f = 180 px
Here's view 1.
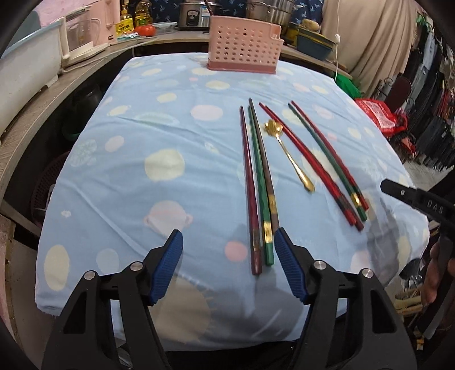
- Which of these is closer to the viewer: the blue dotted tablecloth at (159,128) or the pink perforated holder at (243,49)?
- the blue dotted tablecloth
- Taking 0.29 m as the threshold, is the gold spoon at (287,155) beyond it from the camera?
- no
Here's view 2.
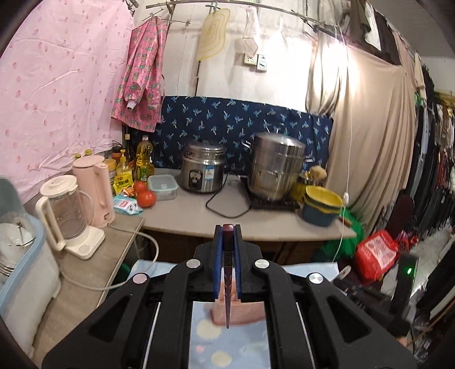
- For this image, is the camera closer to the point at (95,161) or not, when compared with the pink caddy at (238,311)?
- no
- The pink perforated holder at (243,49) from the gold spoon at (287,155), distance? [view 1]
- 0.310 m
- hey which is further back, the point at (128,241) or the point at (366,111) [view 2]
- the point at (366,111)
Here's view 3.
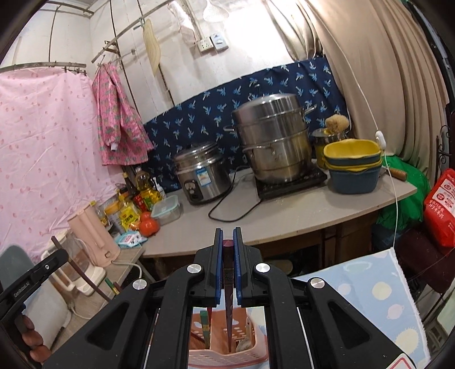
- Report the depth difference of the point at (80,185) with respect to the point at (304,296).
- 0.645 m
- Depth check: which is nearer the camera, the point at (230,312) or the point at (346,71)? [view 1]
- the point at (230,312)
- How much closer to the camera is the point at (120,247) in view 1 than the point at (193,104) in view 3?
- 0.764 m
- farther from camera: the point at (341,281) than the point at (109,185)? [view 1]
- no
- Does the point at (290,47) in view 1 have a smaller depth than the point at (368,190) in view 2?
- yes
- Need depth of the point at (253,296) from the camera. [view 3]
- 0.063 m
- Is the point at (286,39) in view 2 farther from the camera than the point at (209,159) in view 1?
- yes
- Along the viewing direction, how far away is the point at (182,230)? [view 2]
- 0.645 m
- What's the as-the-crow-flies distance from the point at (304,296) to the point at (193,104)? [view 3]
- 1.014 m
